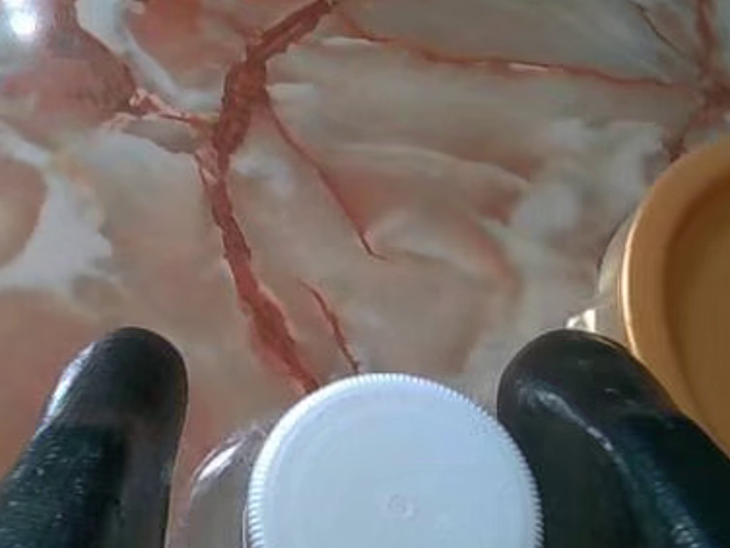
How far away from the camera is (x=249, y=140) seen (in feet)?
0.859

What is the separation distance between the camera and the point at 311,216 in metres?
0.249

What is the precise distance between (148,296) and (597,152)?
0.161m

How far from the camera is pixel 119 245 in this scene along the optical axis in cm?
23.2

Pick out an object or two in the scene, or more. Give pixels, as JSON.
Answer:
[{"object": "small clear bottle", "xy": [391, 529]}]

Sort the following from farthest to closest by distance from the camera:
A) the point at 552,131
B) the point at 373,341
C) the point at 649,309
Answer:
1. the point at 552,131
2. the point at 373,341
3. the point at 649,309

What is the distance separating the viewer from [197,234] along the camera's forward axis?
0.784 feet

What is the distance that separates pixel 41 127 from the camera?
9.87 inches

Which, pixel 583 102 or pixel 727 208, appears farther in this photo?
pixel 583 102

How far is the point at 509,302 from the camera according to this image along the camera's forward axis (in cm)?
24.5

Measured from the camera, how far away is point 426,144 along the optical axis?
273mm

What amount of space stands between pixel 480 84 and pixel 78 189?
0.476ft

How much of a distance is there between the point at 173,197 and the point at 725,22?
0.755ft

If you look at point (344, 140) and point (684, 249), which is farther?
point (344, 140)

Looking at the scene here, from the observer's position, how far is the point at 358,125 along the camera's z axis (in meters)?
0.273

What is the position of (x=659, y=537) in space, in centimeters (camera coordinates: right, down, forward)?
(2.6, 2.3, 7.0)

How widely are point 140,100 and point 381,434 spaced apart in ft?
0.692

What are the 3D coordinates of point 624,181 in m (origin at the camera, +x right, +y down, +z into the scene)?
(0.087, -0.031, 0.280)
